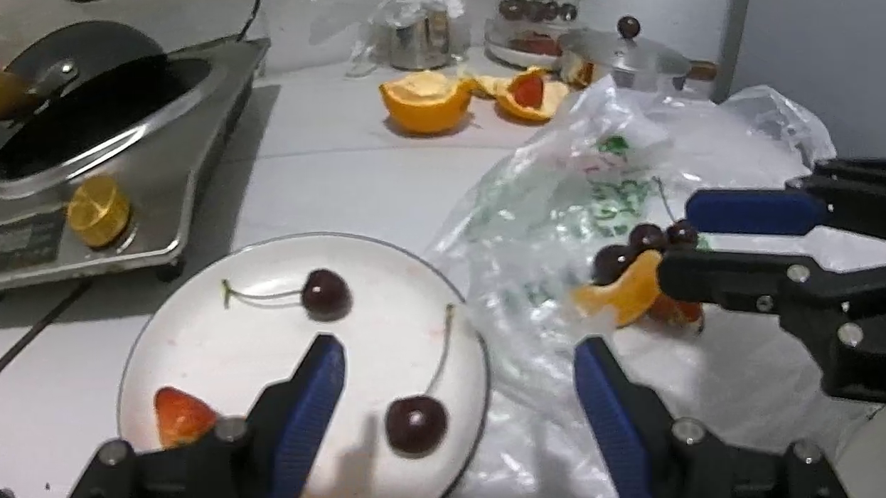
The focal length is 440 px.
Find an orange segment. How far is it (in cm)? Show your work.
Location: (424, 104)
Endpoints: (390, 115), (473, 87)
Apparent span = √((473 − 390)² + (115 − 87)²) = 88 px
True span ≈ 8.2 cm
Depth = focal length × true span / apparent span = 440 × 8.2 / 88 = 41.0 cm
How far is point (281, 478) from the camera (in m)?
0.069
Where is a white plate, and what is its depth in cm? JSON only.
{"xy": [365, 492], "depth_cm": 15.7}
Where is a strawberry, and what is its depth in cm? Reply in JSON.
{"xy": [183, 419], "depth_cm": 14.9}
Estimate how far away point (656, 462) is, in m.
0.067
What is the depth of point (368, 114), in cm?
45.9
